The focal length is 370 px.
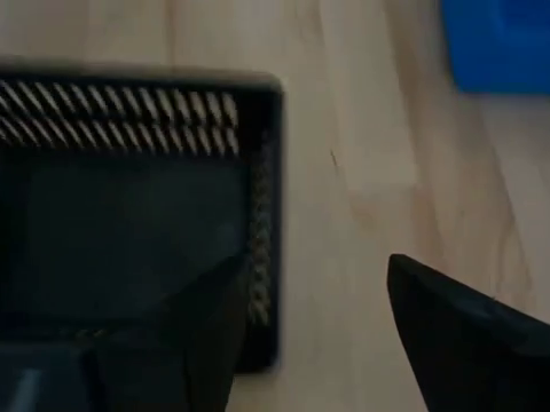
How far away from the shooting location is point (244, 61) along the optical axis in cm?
21.2

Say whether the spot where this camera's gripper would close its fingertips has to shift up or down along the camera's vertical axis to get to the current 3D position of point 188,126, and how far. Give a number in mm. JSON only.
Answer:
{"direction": "up", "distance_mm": 57}

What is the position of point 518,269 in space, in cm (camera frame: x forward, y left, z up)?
(18.9, -12.9, -3.4)

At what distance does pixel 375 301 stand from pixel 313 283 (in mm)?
32

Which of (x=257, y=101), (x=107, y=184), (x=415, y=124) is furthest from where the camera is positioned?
(x=415, y=124)

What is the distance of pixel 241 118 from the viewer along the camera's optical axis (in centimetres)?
16.8

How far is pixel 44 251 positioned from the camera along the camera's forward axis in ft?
0.566

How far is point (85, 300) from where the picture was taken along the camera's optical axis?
167 mm

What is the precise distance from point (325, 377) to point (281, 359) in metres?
0.022

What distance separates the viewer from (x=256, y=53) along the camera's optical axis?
0.703 feet

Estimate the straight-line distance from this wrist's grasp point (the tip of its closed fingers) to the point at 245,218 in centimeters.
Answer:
8.2

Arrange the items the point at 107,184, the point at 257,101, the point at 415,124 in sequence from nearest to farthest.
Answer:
1. the point at 257,101
2. the point at 107,184
3. the point at 415,124

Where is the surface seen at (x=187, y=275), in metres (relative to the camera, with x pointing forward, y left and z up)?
(0.174, 0.041, -0.032)

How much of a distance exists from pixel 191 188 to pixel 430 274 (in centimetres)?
12.9

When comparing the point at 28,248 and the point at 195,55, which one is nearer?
the point at 28,248

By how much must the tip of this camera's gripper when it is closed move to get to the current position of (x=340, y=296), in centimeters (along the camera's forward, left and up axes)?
(6.8, -1.7, -2.4)

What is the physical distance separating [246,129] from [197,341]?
5.01 inches

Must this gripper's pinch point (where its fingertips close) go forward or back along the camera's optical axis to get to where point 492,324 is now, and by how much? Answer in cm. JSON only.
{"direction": "back", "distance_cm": 4.6}

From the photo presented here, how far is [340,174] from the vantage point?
0.196 meters

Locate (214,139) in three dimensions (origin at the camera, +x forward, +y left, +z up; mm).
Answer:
(183, 29, 33)

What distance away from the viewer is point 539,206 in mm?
201

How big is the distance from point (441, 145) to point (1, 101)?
8.50 inches

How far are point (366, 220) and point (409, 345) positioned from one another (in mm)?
104

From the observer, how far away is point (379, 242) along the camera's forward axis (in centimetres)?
18.6

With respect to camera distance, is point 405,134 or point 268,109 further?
point 405,134

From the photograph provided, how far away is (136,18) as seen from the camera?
0.214 metres

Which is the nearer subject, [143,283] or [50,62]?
[143,283]
